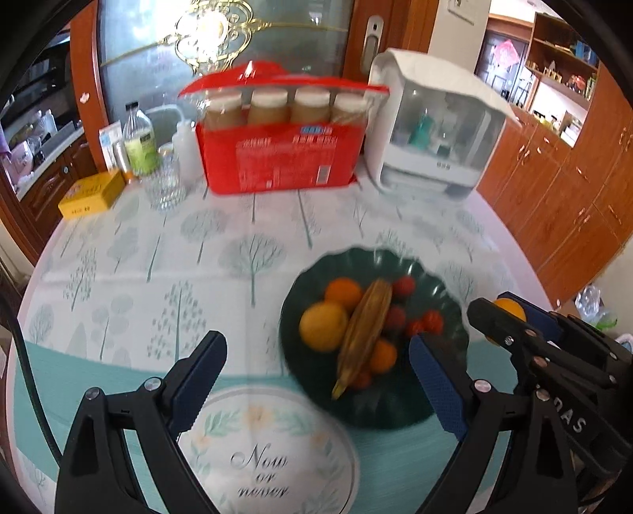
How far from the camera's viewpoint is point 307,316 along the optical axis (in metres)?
0.245

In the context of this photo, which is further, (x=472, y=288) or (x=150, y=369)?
(x=472, y=288)

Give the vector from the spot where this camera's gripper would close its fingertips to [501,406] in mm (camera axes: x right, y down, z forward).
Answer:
(62, 11, -78)

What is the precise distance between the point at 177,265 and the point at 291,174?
0.815ft

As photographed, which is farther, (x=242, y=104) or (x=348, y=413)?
(x=242, y=104)

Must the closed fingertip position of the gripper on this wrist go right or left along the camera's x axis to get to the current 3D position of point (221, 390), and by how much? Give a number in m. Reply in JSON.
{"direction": "left", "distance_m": 0.103}

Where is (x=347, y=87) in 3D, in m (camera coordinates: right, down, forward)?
(0.052, -0.287, 0.307)

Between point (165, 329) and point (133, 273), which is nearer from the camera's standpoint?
point (165, 329)

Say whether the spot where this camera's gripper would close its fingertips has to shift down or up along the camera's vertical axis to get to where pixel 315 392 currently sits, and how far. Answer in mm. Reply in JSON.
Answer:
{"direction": "down", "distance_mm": 92}

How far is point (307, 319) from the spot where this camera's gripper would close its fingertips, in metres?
0.115

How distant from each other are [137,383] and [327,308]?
25.1 cm

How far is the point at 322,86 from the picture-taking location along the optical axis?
302 millimetres

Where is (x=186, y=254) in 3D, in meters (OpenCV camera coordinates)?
(-0.196, -0.021, 0.335)

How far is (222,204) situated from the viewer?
409 mm

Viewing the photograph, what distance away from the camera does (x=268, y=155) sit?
0.364m

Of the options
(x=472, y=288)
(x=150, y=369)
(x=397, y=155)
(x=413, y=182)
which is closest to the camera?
(x=150, y=369)

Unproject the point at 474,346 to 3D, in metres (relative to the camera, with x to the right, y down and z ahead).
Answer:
(0.235, 0.117, 0.289)

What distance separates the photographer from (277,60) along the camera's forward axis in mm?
390

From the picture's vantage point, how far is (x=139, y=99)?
1.205 feet

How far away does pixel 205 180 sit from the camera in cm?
45.3

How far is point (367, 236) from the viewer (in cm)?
39.4

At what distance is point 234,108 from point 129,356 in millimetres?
371

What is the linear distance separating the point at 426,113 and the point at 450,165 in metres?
0.112

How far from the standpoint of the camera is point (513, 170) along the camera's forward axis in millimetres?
1336

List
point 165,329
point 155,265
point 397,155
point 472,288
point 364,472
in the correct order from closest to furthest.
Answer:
point 364,472, point 165,329, point 155,265, point 472,288, point 397,155

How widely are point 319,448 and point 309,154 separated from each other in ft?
1.380

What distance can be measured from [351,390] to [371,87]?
43.9 centimetres
